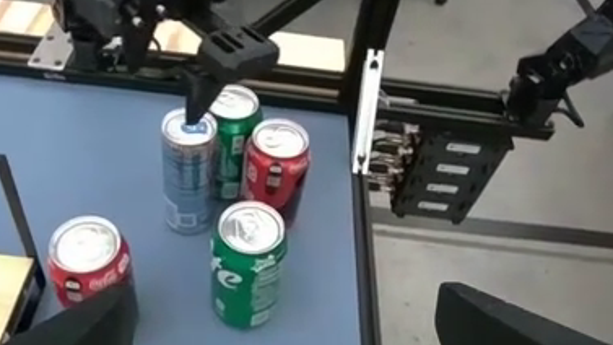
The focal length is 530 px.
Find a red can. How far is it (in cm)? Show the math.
Pixel: (90, 262)
Opposite edges: (49, 274), (121, 236)
Apparent size = √((121 - 49)² + (274 - 236)²) = 81 px
Real size ≈ 6.2 cm
Distance from the camera = focal length · real size / apparent size = 530 · 6.2 / 81 = 40.6 cm
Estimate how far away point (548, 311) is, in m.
1.472
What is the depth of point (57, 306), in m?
0.511
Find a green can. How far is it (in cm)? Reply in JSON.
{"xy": [236, 126], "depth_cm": 52.7}
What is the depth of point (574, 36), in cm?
61.4
